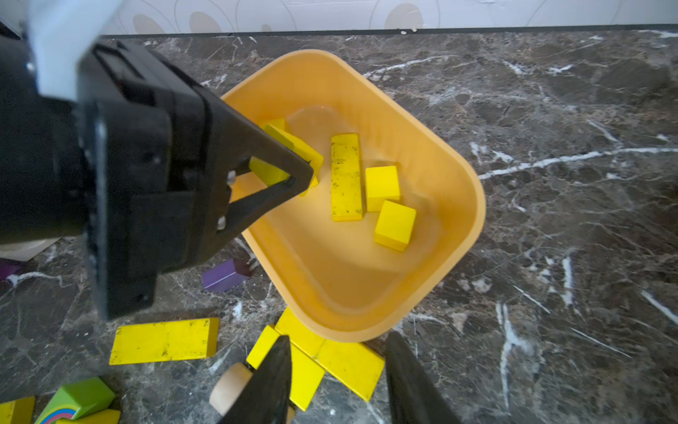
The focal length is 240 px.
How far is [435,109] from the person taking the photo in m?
0.283

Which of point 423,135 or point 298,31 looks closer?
point 423,135

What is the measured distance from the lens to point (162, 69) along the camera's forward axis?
0.087 m

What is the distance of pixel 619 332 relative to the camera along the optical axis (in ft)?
0.612

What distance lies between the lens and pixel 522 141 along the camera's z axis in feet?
0.837

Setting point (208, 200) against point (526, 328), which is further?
point (526, 328)

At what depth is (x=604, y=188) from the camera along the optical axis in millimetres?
228

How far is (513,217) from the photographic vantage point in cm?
22.8

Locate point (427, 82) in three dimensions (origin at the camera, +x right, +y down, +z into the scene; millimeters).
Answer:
(113, -149, 299)

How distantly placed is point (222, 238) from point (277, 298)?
0.137 m

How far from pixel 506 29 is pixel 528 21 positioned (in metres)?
0.039

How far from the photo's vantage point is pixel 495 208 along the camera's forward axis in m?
0.232

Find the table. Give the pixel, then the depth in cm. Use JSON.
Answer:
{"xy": [550, 184], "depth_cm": 23.5}

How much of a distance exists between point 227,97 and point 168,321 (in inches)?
8.00

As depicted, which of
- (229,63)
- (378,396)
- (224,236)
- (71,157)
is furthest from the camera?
(229,63)

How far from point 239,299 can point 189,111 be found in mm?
195

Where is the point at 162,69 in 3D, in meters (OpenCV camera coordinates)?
(-0.065, -0.048, 0.087)

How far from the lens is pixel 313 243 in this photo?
23.6 cm
